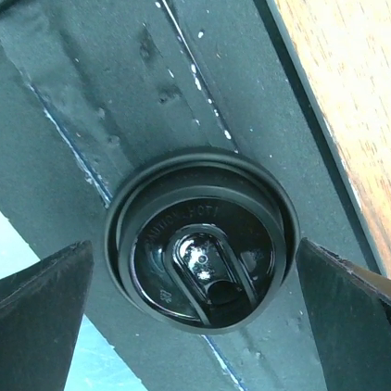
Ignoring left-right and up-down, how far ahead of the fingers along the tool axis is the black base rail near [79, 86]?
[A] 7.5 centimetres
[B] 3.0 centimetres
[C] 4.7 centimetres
[C]
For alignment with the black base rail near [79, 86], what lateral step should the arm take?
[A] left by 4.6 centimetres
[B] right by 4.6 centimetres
[A]
